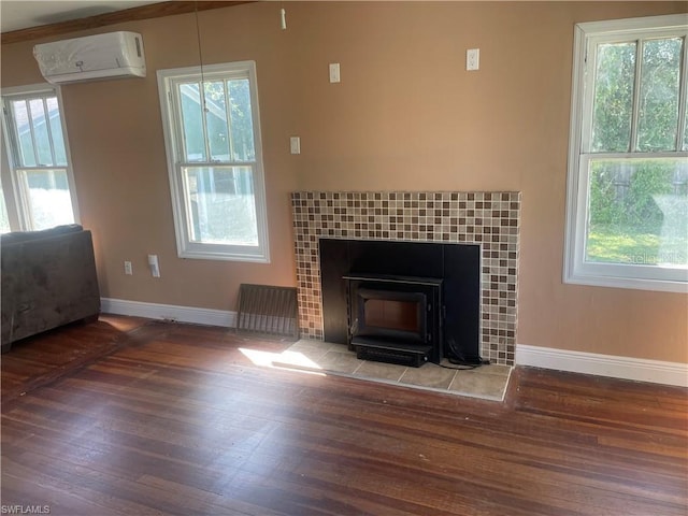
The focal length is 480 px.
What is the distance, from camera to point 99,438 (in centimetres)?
248

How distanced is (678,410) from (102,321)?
14.2 feet

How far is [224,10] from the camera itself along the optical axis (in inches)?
136

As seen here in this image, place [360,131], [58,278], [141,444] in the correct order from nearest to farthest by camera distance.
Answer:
[141,444]
[360,131]
[58,278]

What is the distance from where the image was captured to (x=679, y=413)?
8.20 ft

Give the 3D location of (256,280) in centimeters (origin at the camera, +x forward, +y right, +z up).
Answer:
(387, -71, -18)

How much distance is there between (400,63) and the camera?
10.00ft

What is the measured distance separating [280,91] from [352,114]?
1.92ft

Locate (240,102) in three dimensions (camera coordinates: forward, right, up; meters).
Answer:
(3.61, -0.78, 1.17)

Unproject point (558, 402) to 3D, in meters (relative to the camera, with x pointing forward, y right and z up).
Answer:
(2.65, 1.18, -0.80)

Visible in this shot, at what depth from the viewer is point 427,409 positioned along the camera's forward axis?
2641 millimetres

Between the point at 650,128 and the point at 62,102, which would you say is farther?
the point at 62,102

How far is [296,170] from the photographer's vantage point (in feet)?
11.5

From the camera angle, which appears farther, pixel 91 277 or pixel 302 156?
pixel 91 277

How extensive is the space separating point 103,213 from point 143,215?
0.46m

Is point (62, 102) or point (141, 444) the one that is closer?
point (141, 444)

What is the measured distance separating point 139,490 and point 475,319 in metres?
2.11

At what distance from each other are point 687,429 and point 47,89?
5.29 meters

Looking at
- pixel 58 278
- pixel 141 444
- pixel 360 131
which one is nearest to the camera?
pixel 141 444

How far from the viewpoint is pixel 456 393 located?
9.09 ft

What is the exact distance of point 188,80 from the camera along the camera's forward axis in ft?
12.3

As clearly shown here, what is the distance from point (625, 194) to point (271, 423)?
236 cm

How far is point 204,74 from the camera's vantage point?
11.9 ft
